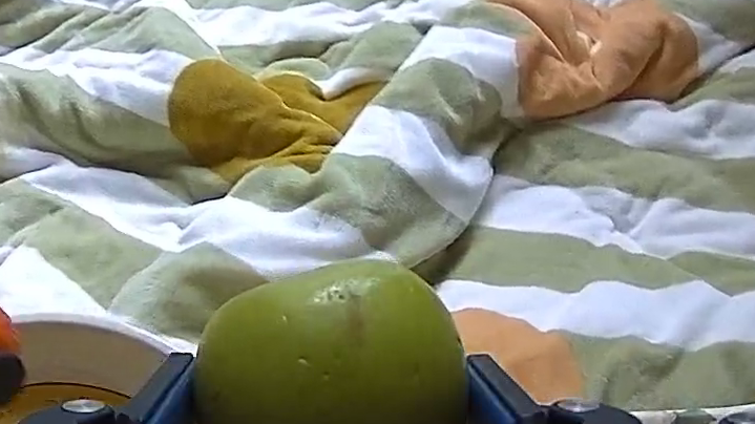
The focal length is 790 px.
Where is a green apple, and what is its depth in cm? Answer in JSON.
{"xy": [328, 389], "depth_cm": 11.5}
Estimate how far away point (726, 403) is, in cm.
42.0
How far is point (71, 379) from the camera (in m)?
0.301
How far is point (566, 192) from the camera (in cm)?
64.6
